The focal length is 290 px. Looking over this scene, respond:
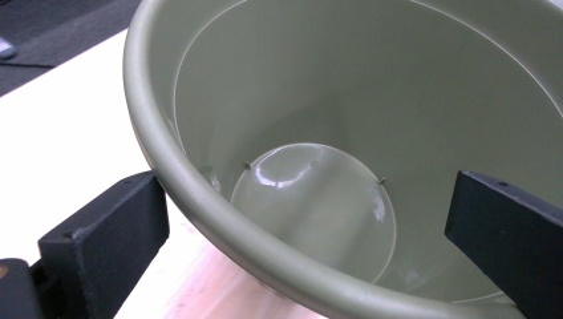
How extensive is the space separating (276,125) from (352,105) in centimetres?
5.7

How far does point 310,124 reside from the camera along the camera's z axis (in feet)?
0.711

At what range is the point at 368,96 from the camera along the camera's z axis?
0.207 m

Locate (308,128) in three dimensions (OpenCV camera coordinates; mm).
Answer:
(20, -24, 218)

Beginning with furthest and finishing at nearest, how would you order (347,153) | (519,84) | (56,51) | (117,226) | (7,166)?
1. (56,51)
2. (7,166)
3. (347,153)
4. (519,84)
5. (117,226)

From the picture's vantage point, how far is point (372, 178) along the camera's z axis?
21.7 cm

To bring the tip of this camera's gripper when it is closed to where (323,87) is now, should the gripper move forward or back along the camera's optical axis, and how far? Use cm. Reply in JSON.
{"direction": "forward", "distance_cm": 9.2}

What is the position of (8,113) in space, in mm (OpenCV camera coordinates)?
(-305, -52, 320)

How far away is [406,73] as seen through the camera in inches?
7.68

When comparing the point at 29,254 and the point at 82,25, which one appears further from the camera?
the point at 82,25

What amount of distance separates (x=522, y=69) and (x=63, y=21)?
183.8 centimetres

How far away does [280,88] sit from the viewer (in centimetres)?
19.9

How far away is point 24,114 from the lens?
1.053 feet

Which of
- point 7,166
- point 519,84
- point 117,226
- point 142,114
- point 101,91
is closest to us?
point 117,226

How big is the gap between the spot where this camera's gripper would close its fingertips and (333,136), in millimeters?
114

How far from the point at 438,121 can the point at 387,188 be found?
0.189 ft

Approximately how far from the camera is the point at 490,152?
174mm

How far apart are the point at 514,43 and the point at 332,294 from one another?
0.187 metres

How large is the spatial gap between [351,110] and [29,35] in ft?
5.749

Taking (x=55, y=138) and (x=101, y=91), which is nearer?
(x=55, y=138)

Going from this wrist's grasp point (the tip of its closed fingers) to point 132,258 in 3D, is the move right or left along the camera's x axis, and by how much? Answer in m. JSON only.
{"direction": "left", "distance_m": 0.045}

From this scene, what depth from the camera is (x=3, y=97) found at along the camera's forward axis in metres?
0.331

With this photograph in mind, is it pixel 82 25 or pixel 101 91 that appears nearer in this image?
pixel 101 91

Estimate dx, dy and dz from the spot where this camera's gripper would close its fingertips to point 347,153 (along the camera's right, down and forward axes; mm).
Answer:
(41, -12, 110)

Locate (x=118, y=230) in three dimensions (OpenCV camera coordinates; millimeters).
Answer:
(-36, 16, 63)

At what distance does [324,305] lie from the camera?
66mm
